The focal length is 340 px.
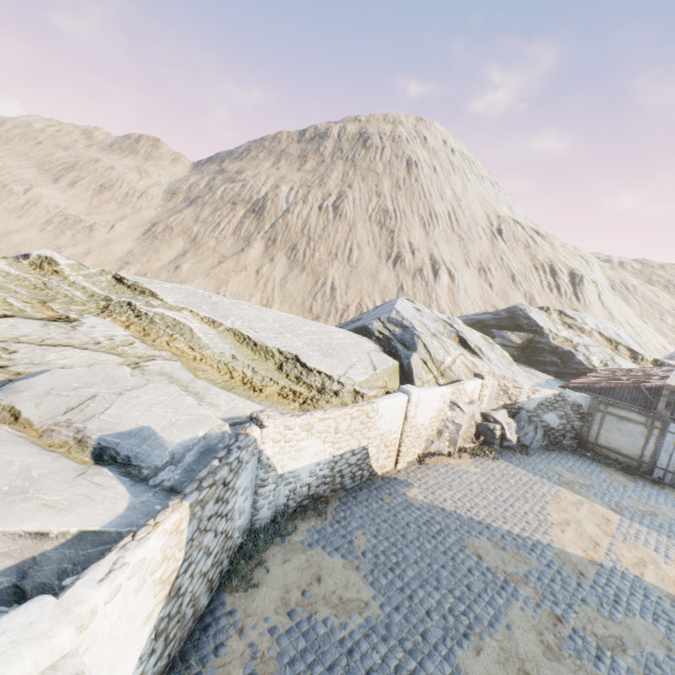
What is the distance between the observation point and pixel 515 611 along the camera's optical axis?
26.4 ft

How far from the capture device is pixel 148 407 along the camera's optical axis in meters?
7.67

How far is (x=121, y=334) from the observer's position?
11.2m

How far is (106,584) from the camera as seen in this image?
13.4 feet

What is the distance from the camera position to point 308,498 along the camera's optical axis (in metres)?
10.5

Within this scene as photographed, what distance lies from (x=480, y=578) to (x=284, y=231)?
5306cm

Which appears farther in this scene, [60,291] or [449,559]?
[60,291]

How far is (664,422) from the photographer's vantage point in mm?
15666

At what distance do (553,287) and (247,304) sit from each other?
178 ft

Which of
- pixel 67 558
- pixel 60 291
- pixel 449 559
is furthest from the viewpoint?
pixel 60 291

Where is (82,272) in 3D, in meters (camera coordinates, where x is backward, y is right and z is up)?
(-13.30, -9.93, 2.55)

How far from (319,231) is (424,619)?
53.1 meters

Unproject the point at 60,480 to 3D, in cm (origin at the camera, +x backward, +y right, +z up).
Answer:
(-577, -468, -241)

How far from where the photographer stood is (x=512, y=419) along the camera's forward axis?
17845 millimetres

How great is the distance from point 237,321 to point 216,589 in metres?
9.51

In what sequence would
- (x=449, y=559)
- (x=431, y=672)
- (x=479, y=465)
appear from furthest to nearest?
(x=479, y=465)
(x=449, y=559)
(x=431, y=672)

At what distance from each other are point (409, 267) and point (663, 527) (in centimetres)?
4185

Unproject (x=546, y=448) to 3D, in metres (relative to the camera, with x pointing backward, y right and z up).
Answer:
(-17.46, 10.60, -5.60)

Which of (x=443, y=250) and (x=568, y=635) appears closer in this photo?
(x=568, y=635)

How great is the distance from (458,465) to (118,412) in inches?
504

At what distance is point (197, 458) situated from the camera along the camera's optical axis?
24.5 feet

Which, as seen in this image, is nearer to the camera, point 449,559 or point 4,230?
point 449,559

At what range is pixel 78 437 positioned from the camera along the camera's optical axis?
6742 millimetres
